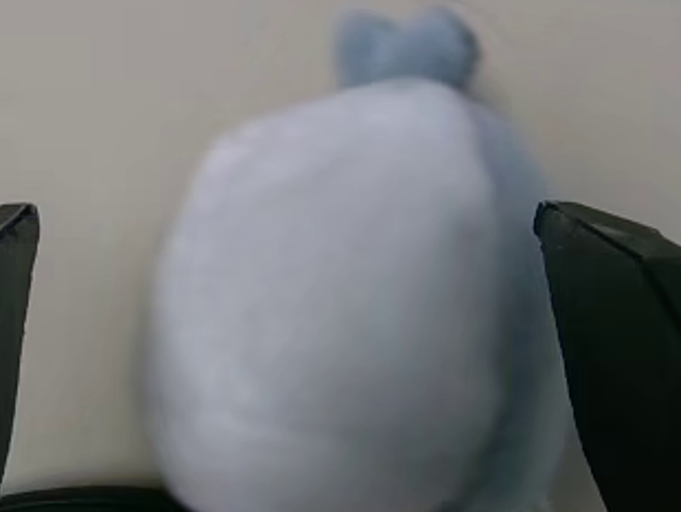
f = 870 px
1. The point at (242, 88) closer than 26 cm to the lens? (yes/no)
yes
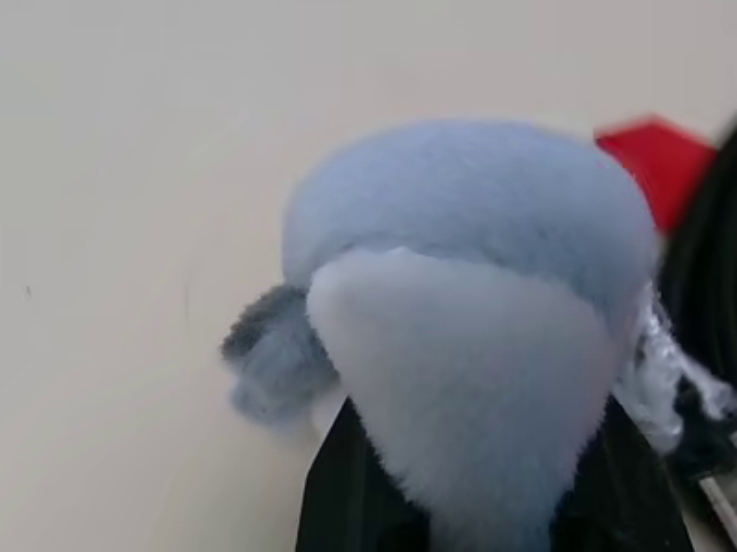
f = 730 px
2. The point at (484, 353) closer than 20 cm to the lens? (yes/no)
yes
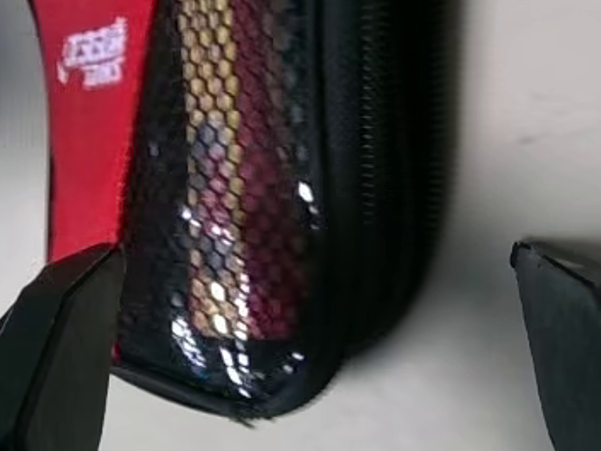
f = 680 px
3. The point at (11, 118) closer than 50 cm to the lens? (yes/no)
yes
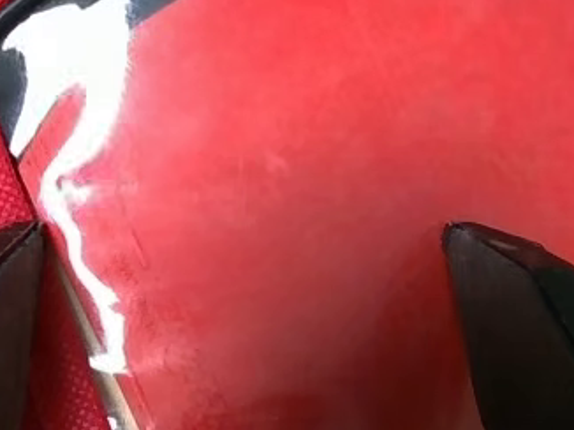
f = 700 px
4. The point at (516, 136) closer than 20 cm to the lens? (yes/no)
yes
